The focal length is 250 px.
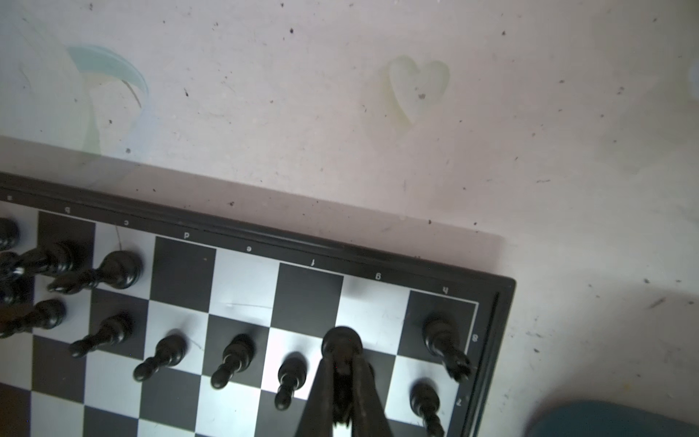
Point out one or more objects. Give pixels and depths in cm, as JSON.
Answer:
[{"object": "board", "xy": [265, 244], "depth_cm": 13.2}, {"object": "single black chessman", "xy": [341, 341], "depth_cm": 9.9}, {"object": "pale table", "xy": [340, 113], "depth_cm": 14.3}]

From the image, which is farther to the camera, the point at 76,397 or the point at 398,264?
the point at 76,397

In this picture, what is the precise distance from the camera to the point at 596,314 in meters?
0.145

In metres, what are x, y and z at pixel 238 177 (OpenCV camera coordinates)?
(-0.064, -0.031, 0.151)

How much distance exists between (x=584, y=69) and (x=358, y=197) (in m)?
0.138

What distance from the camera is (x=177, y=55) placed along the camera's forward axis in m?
0.146

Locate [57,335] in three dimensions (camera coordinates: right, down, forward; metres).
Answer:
(-0.172, 0.058, 0.147)

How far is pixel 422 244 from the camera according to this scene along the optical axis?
0.147 metres

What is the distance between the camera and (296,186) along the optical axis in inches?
5.86

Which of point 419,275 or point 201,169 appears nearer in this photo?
point 419,275

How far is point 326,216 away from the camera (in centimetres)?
15.0

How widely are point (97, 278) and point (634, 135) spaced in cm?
28.9

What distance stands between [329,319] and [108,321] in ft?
0.408

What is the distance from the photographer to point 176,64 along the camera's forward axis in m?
0.147

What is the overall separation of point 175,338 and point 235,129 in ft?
0.389

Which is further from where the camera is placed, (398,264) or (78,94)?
(78,94)

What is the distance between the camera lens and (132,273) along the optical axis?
0.133 m

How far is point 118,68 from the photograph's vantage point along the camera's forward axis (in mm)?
149
